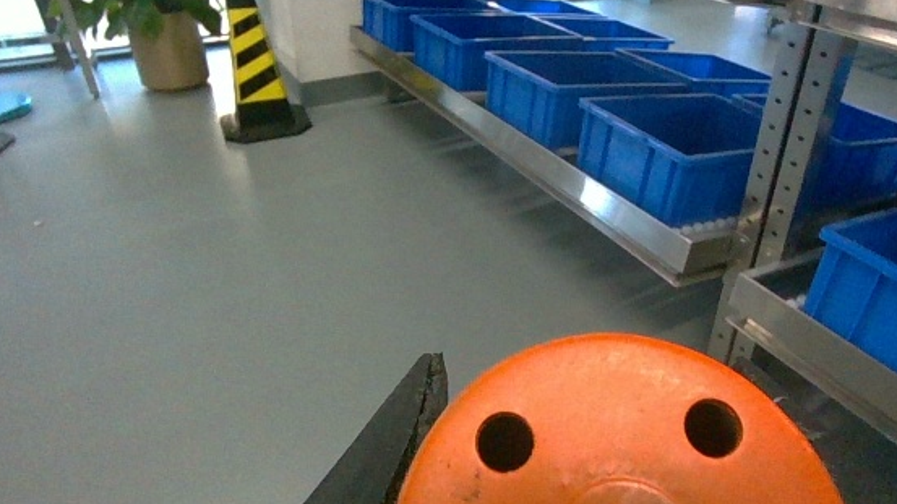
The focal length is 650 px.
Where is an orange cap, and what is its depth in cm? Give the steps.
Position in the image: (610, 472)
Edges: (411, 472), (826, 472)
Apparent span = 826 - 411 = 415 px
True span ≈ 4.2 cm
Depth = focal length · true span / apparent span = 650 · 4.2 / 415 = 6.6 cm
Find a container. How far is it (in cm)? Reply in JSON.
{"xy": [675, 153], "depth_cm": 127.0}
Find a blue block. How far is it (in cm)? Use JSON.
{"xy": [537, 88], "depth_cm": 163.9}
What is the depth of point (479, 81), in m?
2.01
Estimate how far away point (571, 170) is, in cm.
151.6
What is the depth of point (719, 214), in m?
1.40
